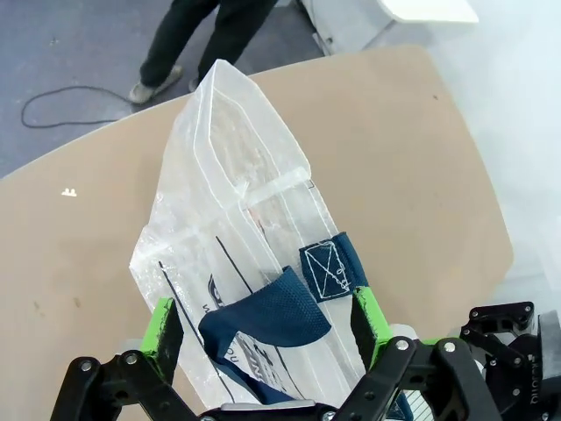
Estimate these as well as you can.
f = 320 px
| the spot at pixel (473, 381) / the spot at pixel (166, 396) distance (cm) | 8.9 |
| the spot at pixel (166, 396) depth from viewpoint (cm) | 7.6 |
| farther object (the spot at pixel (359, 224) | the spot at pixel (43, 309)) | spot at pixel (359, 224) |
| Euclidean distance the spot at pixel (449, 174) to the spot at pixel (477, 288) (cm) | 25.0 |
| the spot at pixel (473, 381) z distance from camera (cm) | 7.2 |
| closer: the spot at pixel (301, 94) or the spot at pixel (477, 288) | spot at pixel (301, 94) |
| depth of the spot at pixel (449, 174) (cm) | 58.7 |
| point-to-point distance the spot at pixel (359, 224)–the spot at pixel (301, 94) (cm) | 22.6 |
